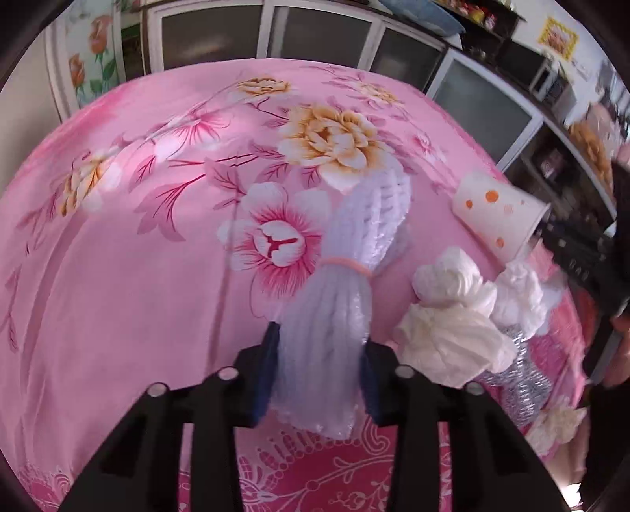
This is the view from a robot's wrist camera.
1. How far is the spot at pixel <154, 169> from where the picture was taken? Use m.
0.155 m.
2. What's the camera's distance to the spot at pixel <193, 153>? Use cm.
17.0 cm.
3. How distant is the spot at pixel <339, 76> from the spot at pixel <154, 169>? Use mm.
351 mm.
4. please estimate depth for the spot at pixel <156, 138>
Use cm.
17.0 cm.
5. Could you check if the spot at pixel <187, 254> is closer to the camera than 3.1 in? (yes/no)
No.
